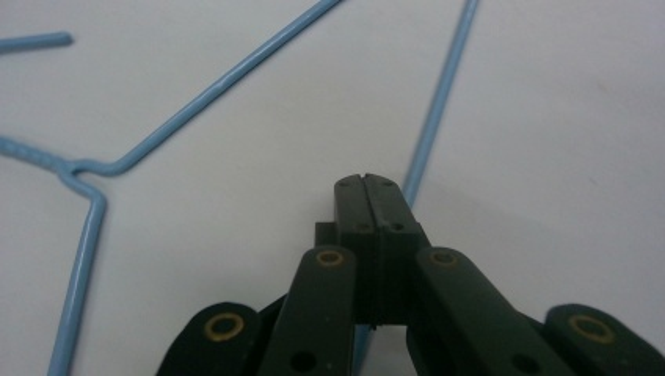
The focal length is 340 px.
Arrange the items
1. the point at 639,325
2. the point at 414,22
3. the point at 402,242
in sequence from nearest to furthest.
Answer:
the point at 402,242, the point at 639,325, the point at 414,22

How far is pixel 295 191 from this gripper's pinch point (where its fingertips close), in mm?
23

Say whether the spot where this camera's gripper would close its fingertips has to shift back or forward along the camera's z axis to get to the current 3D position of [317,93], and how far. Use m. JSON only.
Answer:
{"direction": "forward", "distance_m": 0.018}

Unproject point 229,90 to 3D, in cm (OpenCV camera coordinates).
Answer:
(-4.0, -3.9, 13.4)

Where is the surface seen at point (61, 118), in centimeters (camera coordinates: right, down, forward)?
(-10.7, -2.8, 13.4)

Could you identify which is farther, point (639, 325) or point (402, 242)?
point (639, 325)

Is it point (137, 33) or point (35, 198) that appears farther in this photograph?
point (137, 33)

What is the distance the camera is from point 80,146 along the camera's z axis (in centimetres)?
12.9

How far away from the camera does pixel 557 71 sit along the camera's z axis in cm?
12.7

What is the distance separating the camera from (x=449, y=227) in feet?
0.359

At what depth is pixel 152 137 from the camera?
0.128 metres

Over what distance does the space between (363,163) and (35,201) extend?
11.9 centimetres

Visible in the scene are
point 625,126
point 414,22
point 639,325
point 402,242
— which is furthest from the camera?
point 414,22

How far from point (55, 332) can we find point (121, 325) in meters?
0.021

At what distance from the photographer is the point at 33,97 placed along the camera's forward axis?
139 mm

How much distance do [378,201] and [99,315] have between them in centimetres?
9.6

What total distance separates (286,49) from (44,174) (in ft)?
0.339

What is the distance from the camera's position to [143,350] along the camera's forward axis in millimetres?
103

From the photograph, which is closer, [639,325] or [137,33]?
[639,325]

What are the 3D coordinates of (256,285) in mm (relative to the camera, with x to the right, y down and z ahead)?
(-24, 31, 107)

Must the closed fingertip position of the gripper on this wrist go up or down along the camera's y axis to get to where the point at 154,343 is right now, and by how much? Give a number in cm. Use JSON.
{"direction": "down", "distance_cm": 3.9}

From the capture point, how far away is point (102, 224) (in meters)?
0.118

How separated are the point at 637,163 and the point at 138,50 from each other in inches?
7.59

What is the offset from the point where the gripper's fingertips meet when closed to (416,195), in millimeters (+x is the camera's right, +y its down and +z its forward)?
(19, -6, 1)

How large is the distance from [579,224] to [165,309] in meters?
0.133

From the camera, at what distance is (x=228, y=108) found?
0.428 ft

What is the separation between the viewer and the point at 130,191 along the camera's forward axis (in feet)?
0.399
